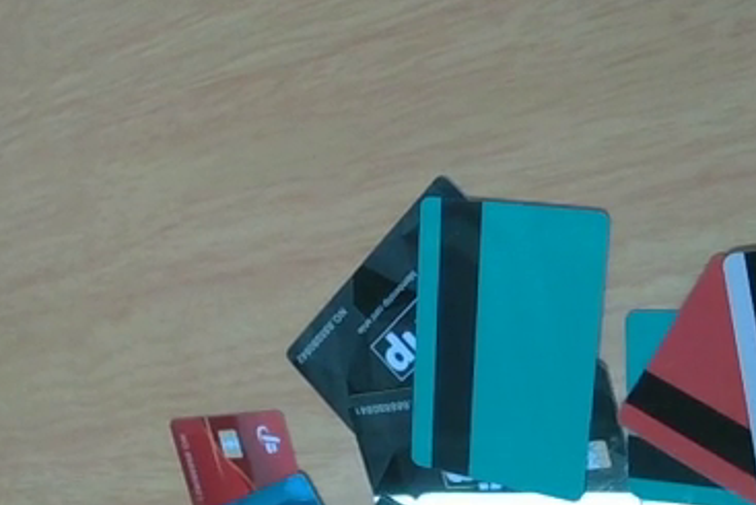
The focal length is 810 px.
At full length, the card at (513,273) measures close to 3 in.
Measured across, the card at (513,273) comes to 2 in.
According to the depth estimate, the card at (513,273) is 9 in from the camera.
